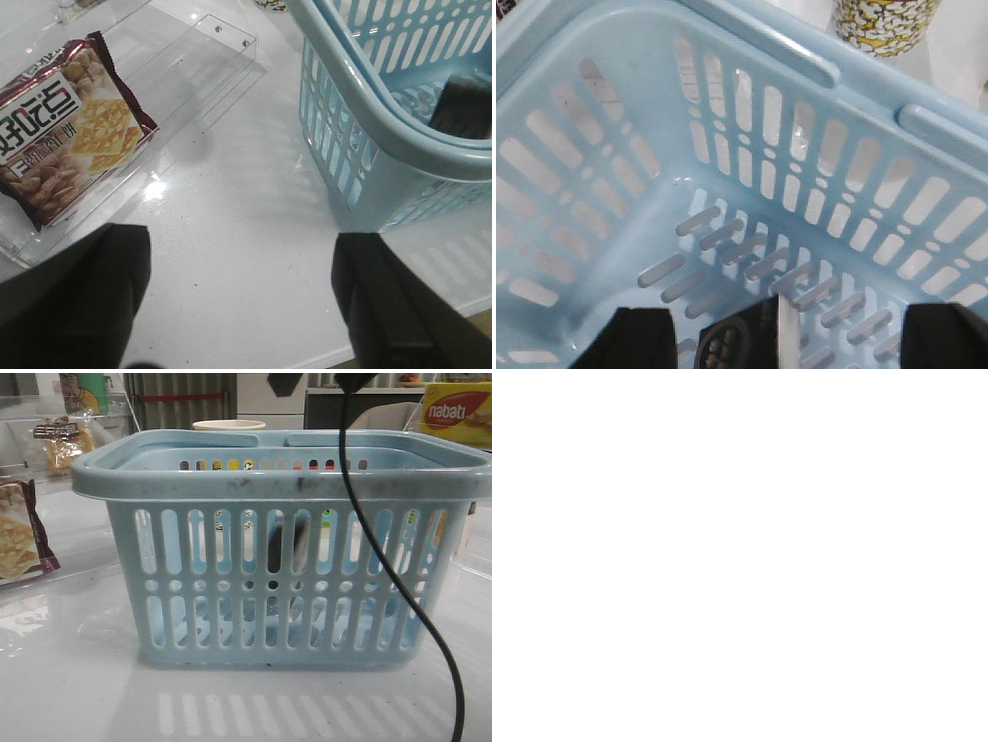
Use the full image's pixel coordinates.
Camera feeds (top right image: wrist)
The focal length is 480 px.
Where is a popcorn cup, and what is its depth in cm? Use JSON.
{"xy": [889, 12], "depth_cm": 38.0}
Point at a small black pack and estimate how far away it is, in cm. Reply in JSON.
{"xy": [740, 355], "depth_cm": 27.4}
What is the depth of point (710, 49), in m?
0.24
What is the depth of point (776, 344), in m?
0.26
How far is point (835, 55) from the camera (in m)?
0.21
